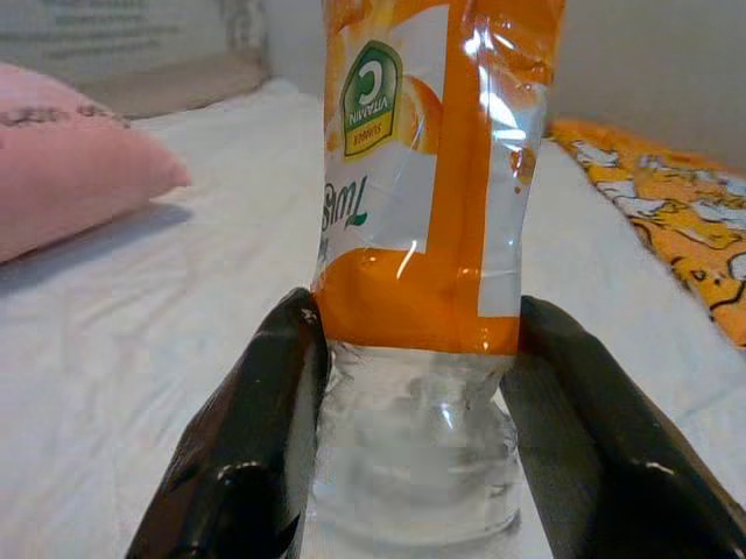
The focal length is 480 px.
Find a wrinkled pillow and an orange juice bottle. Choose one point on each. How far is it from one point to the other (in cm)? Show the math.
Wrinkled pillow: at (76, 168), depth ≈ 35.6 cm
Orange juice bottle: at (438, 82), depth ≈ 7.7 cm
Gap across the image ≈ 23.7 cm
Depth gap = 35.6 - 7.7 = 27.9 cm
Distance = √(gap across the image² + depth gap²) = √(23.7² + 27.9²) = 36.6 cm
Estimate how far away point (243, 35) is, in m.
1.078
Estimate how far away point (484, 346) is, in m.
0.077
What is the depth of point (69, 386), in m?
0.265
